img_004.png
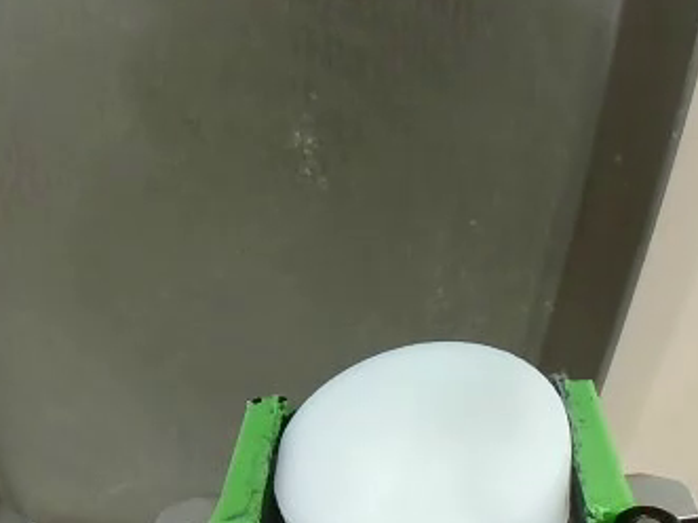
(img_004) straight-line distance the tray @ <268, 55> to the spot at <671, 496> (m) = 0.18
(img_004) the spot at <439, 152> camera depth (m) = 0.25
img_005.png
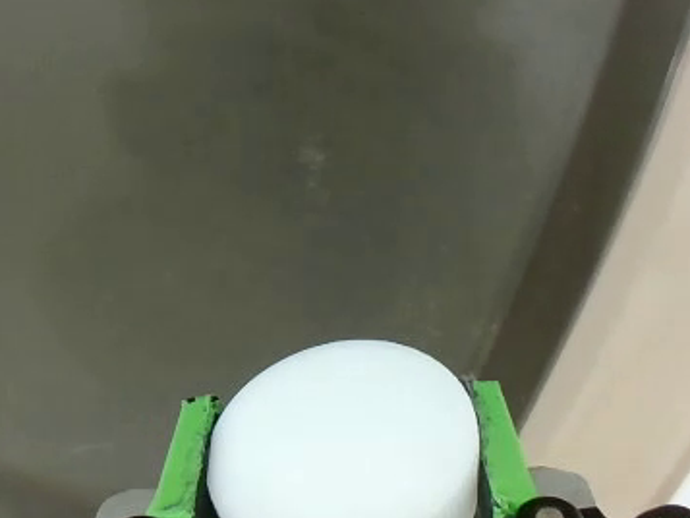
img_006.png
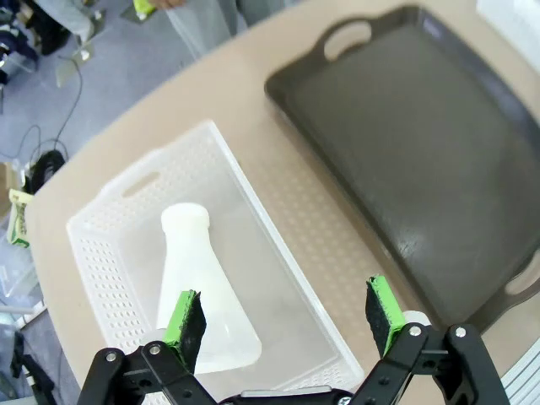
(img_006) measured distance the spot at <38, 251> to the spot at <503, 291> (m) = 0.66
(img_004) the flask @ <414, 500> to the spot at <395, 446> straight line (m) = 0.01
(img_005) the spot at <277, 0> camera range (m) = 0.23
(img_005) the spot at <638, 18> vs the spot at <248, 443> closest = spot at <248, 443>
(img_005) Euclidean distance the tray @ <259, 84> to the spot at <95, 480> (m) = 0.24
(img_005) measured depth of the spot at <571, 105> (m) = 0.25
